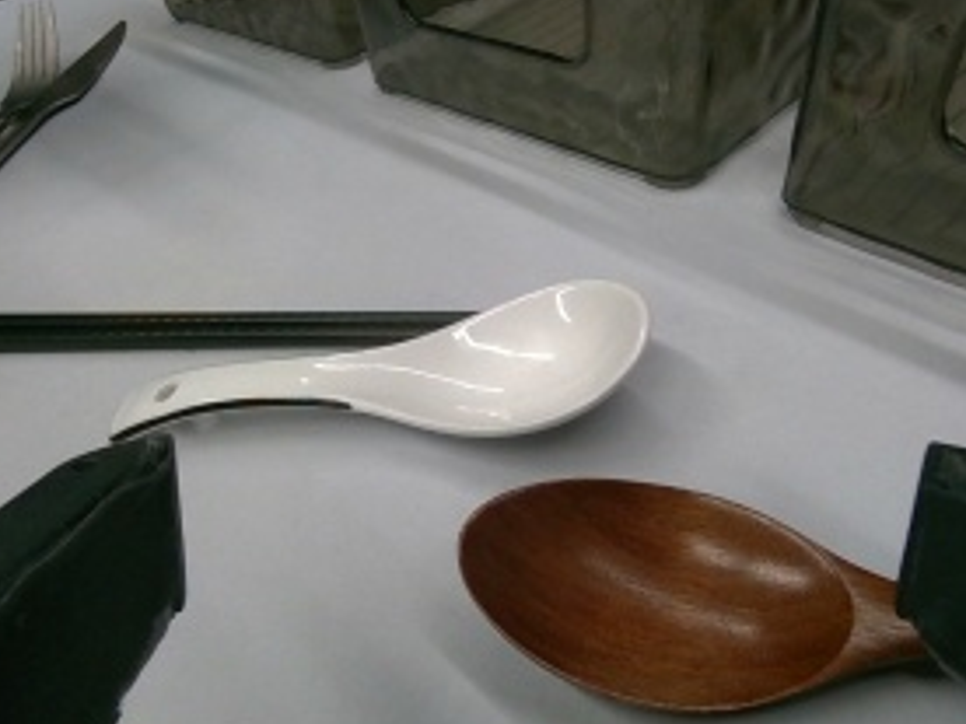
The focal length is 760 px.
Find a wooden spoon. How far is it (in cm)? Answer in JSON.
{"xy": [656, 596], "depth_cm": 12.9}
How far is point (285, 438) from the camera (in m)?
0.18
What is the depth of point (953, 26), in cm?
15.2
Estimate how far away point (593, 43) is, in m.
0.21
